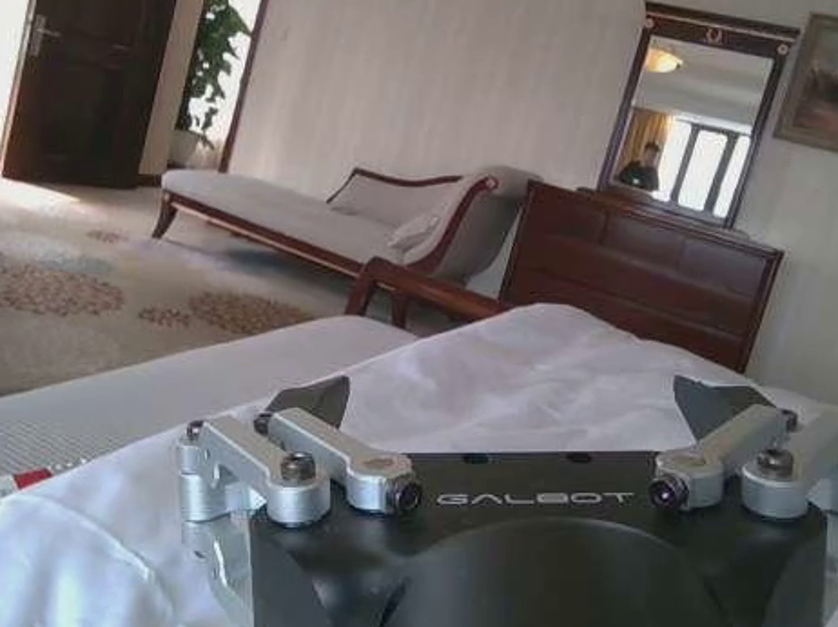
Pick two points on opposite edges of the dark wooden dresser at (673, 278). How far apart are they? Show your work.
Physical span: about 112.4 cm
Edges: (515, 234), (765, 304)
Span in the image = sqrt((765 - 515)^2 + (304 - 234)^2) = 260 px
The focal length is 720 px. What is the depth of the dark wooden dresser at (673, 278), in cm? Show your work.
Depth = focal length * physical span / span in the image = 720 * 112.4 / 260 = 311.3 cm
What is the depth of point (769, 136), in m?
3.371
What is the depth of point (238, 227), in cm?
360.6
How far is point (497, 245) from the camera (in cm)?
360.1
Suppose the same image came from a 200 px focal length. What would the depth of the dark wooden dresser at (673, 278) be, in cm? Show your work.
Depth = focal length * physical span / span in the image = 200 * 112.4 / 260 = 86.5 cm
